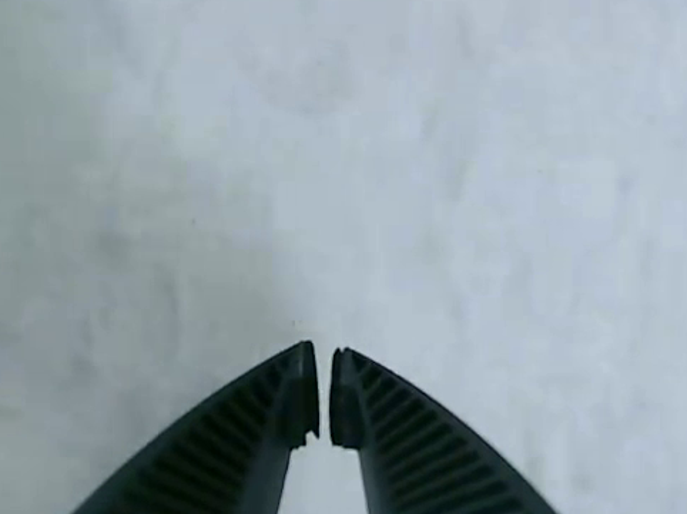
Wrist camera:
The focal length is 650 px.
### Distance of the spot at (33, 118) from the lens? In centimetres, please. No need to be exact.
15

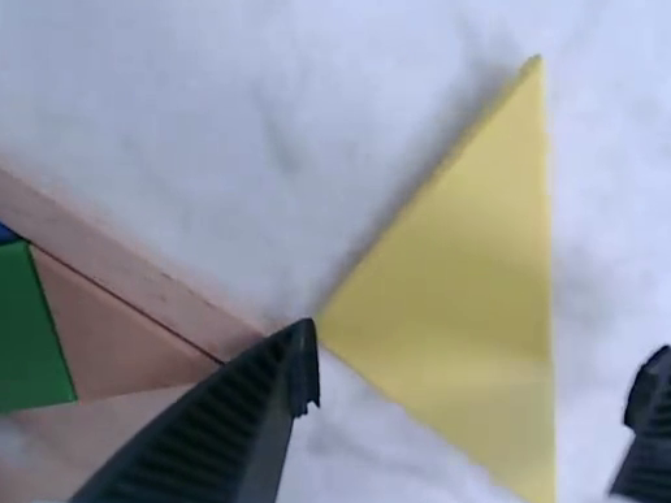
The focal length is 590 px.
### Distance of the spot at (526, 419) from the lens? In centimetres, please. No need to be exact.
13

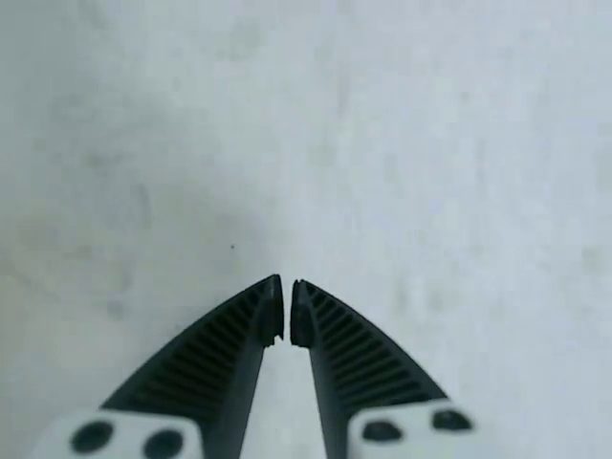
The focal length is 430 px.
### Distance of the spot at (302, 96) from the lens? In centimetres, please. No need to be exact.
15

